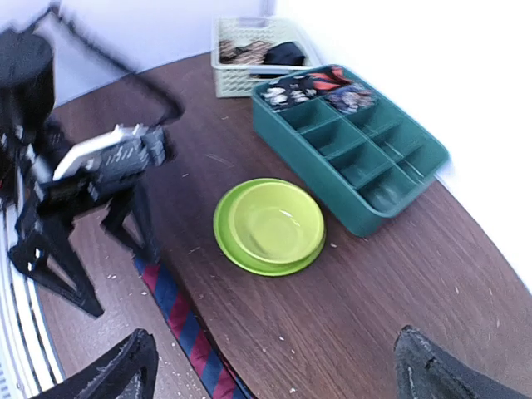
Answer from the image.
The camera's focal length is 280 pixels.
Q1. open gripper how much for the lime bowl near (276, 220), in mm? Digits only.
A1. 115

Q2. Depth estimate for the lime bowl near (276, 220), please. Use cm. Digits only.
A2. 38.7

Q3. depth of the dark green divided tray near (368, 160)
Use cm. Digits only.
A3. 44.4

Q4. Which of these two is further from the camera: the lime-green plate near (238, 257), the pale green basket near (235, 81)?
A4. pale green basket

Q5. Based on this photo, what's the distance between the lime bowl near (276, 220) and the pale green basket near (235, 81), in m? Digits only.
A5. 0.305

